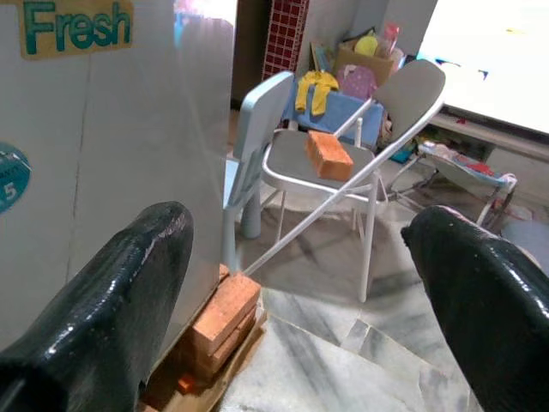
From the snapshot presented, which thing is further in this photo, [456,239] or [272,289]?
[272,289]

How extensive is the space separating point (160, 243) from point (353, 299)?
1.180m

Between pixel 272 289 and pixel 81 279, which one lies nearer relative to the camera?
pixel 81 279

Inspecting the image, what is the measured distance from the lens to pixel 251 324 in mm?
952

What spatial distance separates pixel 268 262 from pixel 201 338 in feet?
1.656

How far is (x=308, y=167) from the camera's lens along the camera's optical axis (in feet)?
3.387

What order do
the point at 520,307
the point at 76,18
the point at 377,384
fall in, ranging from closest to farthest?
1. the point at 520,307
2. the point at 76,18
3. the point at 377,384

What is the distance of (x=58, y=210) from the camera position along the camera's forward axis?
1.123 feet

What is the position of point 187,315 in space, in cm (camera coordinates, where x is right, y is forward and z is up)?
(-18.5, 73.7, -24.1)

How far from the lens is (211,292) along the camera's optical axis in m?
0.827

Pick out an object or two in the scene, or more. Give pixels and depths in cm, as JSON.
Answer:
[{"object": "folding chair", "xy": [293, 158], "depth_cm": 106.8}]

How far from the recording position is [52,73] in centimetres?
28.9

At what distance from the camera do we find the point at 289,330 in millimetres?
1034

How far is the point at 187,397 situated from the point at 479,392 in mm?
902

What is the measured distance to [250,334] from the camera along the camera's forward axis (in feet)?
3.054

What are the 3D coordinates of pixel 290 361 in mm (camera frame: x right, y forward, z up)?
(44, 952, -439)

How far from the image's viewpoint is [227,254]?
1089mm
